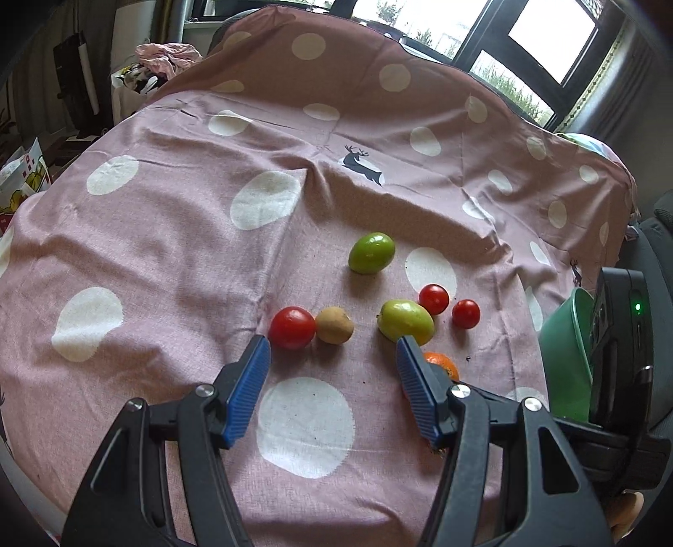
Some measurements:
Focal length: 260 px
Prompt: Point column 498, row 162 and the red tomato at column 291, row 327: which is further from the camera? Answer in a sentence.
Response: Of point column 498, row 162 and the red tomato at column 291, row 327, the one sitting further away is point column 498, row 162.

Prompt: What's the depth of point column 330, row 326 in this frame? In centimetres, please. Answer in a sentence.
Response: The range from the camera to point column 330, row 326 is 16.8 cm.

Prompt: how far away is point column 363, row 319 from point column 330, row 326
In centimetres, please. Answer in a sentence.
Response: Measured in 3D, the distance from point column 330, row 326 to point column 363, row 319 is 4.4 cm.

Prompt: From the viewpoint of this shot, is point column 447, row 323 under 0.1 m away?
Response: No.

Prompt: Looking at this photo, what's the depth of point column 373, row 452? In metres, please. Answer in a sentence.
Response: In camera coordinates, point column 373, row 452 has a depth of 0.143 m.

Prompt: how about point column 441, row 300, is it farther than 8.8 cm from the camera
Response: Yes.

